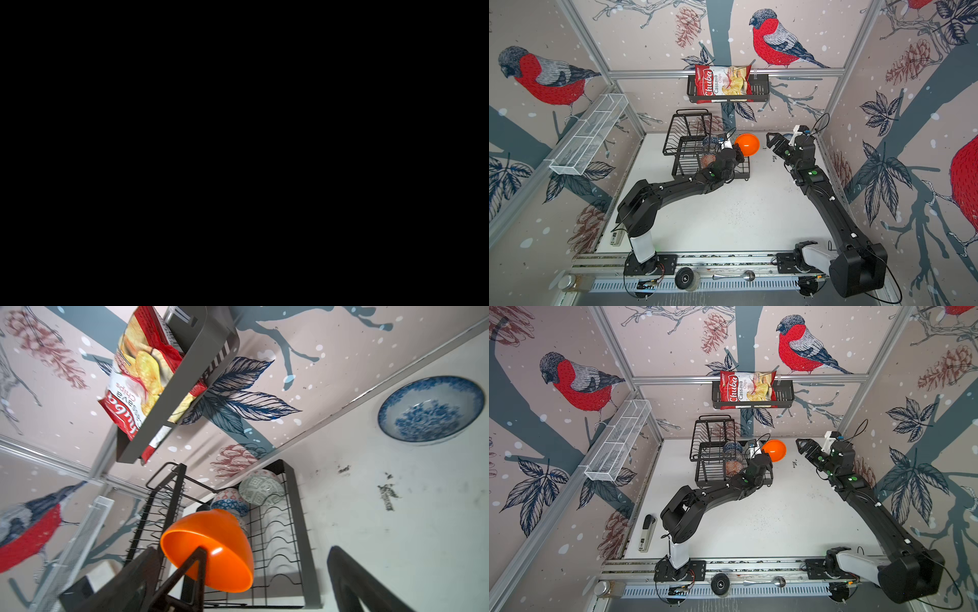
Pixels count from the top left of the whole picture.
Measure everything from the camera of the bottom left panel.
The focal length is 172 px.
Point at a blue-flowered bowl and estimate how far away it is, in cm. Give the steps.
Location: (431, 412)
Opposite edges: (425, 378), (438, 440)
Apparent span = √((438 - 425)² + (440 - 378)²) = 63 px
Physical span ≈ 10.3 cm
Distance from the camera = focal length × physical span / apparent span = 172 × 10.3 / 63 = 28.1 cm
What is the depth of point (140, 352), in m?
0.288
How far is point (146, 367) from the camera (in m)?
0.308
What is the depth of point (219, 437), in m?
0.597
